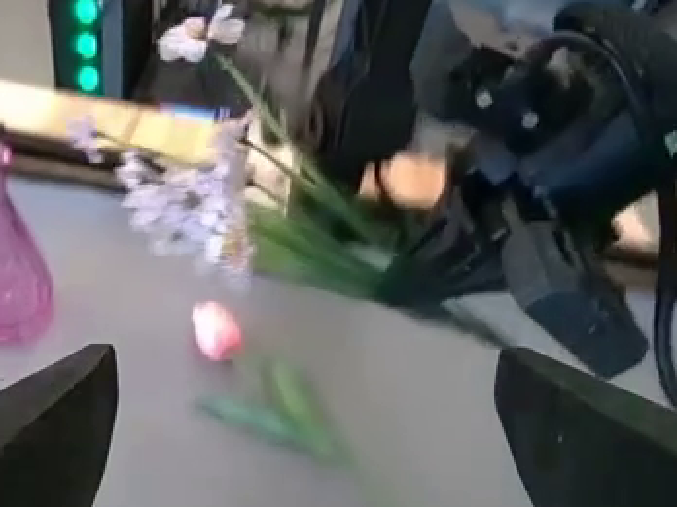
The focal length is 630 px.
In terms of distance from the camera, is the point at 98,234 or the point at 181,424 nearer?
the point at 181,424

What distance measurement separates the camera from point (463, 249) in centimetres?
28.5

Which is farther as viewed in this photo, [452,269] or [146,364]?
[146,364]

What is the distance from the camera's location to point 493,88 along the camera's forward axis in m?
0.242

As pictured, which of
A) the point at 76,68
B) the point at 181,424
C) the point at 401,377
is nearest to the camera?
the point at 181,424

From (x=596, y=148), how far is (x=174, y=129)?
51.3 cm

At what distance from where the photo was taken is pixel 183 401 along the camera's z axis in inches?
16.83

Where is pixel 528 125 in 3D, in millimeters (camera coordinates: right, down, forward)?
(70, -48, 249)

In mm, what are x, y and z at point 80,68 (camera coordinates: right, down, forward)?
(-862, -620, 2026)

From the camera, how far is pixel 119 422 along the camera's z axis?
40.4 centimetres

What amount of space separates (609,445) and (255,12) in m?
2.756

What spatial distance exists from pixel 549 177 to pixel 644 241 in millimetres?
481

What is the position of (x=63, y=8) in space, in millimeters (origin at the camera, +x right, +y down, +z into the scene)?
(-877, -784, 1924)

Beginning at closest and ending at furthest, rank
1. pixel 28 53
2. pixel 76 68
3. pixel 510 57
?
pixel 510 57 < pixel 76 68 < pixel 28 53

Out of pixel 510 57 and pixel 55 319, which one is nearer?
pixel 510 57

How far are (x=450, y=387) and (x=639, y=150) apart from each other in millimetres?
286

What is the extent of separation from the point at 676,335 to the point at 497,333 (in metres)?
0.180

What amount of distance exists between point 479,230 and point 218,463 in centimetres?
23.6

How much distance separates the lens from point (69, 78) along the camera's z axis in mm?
2070

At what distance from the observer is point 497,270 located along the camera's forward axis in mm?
281

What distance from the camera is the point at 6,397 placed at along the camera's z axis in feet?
0.248

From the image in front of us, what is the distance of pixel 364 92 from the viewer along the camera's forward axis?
1.540 feet

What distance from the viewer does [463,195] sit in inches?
11.05
